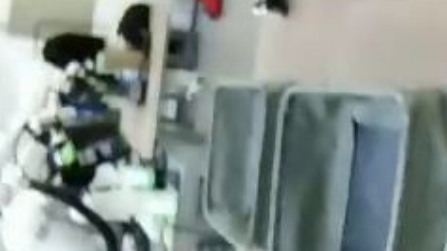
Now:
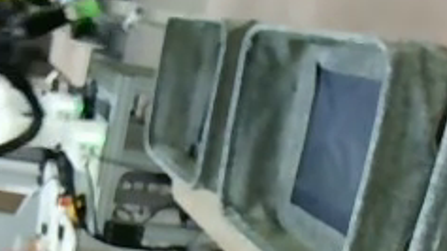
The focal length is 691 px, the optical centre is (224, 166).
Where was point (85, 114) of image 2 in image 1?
[157, 185]
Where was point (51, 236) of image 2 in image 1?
out of view
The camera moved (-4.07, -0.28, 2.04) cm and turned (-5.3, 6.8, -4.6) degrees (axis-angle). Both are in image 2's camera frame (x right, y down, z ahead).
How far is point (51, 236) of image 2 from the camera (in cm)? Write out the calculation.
In image 1: out of view, so can't triangulate
Estimated depth ≈ 275.8 cm
